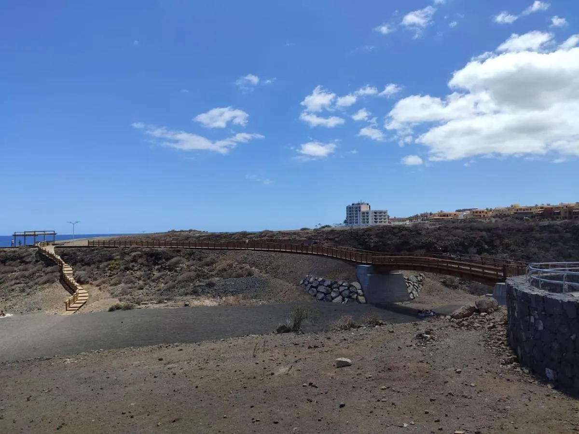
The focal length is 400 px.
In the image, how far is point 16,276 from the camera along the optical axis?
41.1 metres

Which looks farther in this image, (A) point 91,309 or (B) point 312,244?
(B) point 312,244

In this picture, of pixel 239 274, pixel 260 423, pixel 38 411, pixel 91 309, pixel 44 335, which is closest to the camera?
pixel 260 423

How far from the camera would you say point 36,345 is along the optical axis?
18.6 meters

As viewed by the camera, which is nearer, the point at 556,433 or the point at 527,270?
the point at 556,433

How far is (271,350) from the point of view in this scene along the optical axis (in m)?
13.2

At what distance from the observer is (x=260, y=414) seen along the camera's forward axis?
26.3ft

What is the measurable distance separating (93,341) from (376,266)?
2302 centimetres

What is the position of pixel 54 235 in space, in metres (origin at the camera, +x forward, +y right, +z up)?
(60.19, -35.41, -2.72)

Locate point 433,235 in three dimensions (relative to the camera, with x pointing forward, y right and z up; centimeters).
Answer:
(5272, 1899, -245)

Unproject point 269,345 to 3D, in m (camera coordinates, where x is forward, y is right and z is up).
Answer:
(13.99, -0.70, -4.52)

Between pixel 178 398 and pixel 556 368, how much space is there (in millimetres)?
7992

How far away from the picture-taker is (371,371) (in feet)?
32.0

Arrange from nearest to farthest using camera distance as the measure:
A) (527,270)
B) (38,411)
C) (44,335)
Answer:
1. (38,411)
2. (527,270)
3. (44,335)

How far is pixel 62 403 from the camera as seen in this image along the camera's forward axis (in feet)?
32.0

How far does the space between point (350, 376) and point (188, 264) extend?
35190 mm

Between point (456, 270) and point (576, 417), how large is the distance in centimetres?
2267

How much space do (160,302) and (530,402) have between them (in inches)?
1114

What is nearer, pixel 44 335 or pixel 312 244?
pixel 44 335

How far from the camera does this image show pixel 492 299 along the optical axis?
14367 millimetres

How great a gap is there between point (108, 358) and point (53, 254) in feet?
119

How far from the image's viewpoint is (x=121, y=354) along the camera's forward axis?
15.1 metres

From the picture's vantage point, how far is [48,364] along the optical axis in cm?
1421
